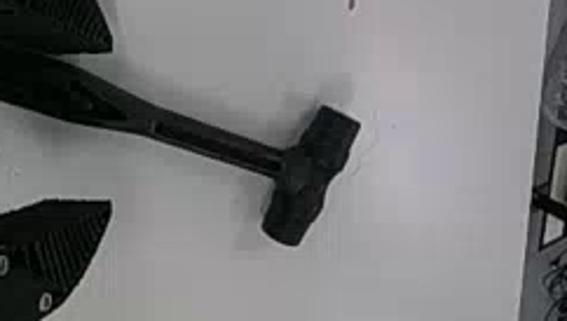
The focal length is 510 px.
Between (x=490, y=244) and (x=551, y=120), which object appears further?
(x=551, y=120)

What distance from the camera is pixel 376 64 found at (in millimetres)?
263

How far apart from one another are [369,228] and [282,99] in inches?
4.28

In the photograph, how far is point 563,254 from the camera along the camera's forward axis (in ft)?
6.446

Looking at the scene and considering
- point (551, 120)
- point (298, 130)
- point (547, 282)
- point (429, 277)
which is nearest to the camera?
point (298, 130)

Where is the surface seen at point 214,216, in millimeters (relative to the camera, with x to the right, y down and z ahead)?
(-34, 28, 255)

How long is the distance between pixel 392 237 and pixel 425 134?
0.069 m

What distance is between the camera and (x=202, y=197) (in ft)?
0.810

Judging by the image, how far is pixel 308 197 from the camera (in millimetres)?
248

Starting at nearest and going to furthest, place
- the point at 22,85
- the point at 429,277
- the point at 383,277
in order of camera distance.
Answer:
1. the point at 22,85
2. the point at 383,277
3. the point at 429,277

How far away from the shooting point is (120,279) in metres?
0.245

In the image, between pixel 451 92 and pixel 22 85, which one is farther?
pixel 451 92

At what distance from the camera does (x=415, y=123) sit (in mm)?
293

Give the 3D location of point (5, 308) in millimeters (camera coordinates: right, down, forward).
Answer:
(-74, 39, 136)

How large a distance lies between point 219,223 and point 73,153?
81 millimetres

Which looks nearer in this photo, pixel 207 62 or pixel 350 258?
pixel 207 62

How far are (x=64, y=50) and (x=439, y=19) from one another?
7.51 inches

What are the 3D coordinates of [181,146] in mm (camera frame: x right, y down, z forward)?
(-44, -6, 218)

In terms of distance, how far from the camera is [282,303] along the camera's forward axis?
0.990 ft

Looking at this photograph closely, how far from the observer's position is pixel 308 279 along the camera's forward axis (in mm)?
304

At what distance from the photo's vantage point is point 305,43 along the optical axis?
239 mm

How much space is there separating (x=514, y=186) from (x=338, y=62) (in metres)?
0.186

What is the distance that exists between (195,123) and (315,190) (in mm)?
68
